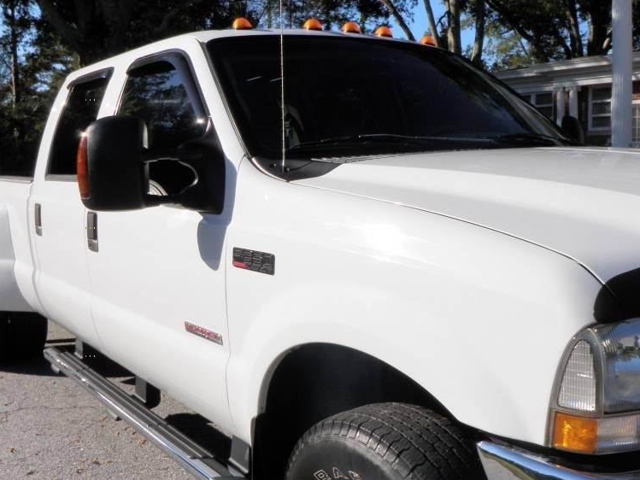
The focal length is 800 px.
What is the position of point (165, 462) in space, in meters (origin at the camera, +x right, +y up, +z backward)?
(-0.76, -1.09, -3.92)

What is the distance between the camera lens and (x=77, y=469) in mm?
3852

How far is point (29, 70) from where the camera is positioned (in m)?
38.3

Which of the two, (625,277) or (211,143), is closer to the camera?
(625,277)

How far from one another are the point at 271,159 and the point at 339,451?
3.43 ft

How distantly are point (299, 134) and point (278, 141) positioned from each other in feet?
0.35

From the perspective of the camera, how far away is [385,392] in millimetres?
2292

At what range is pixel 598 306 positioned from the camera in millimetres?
1509

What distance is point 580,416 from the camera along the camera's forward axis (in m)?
1.54

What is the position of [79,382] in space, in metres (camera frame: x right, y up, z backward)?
(-1.17, -0.70, -3.94)

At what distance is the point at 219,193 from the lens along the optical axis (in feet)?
8.55

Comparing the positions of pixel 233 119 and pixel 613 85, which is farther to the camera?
pixel 613 85

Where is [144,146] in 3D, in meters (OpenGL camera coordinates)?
(-0.54, 0.29, -2.50)

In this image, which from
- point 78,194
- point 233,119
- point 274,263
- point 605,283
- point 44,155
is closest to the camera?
point 605,283

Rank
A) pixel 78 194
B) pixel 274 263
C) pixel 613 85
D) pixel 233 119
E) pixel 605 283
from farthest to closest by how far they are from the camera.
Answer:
pixel 613 85 → pixel 78 194 → pixel 233 119 → pixel 274 263 → pixel 605 283

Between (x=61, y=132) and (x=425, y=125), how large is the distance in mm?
2221

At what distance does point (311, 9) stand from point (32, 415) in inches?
538

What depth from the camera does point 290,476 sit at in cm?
221

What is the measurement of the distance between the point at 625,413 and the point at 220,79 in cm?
190

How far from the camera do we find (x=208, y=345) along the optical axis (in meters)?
2.70

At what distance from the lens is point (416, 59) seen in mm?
3542

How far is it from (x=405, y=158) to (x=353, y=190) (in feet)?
1.43

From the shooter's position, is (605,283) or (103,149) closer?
(605,283)
